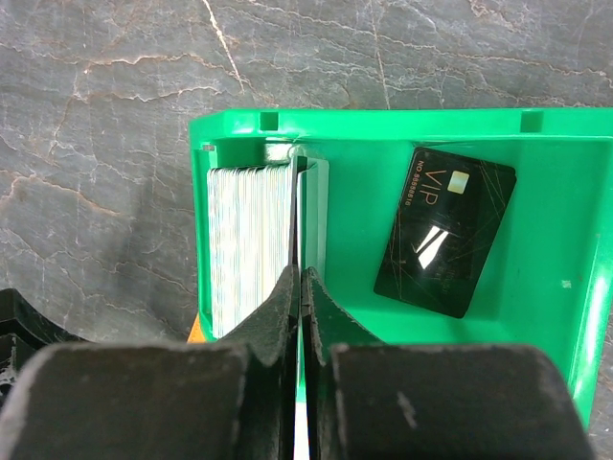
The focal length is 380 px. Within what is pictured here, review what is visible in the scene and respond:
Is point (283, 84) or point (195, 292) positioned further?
point (195, 292)

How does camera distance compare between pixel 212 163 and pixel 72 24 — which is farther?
pixel 72 24

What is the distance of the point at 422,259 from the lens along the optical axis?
202 millimetres

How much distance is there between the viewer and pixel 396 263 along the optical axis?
0.21 meters

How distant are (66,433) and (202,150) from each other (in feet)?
0.48

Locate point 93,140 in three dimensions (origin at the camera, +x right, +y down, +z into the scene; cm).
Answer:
(-13.5, -5.8, 23.8)

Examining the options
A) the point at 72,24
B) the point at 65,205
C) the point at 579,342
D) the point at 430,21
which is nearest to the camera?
the point at 579,342

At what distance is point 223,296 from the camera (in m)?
0.17

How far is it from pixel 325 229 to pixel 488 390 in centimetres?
18.0

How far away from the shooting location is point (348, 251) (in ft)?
0.70

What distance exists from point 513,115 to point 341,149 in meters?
0.10

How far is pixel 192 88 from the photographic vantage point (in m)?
0.22

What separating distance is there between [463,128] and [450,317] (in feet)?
0.39

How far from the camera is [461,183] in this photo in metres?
0.19

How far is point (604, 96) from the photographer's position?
18.3 centimetres

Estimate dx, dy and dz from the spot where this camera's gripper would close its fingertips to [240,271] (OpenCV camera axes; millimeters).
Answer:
(-26, 0, 18)

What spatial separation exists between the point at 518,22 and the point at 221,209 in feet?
0.56

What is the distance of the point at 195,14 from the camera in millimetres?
210

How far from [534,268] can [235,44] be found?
195 mm

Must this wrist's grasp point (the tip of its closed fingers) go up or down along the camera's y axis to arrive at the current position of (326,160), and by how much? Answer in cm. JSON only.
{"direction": "up", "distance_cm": 5.6}

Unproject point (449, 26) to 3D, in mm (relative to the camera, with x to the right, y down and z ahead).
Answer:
(73, -104, 189)

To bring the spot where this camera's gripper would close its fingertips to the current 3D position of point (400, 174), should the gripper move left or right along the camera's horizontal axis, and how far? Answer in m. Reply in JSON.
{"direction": "right", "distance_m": 0.053}

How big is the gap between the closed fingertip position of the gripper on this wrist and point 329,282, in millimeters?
74

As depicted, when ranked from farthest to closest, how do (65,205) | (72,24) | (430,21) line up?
(65,205)
(72,24)
(430,21)

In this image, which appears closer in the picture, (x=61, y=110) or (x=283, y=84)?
(x=283, y=84)

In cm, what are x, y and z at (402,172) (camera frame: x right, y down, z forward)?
(5.2, -3.1, 19.9)

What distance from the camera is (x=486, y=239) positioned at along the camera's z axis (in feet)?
0.63
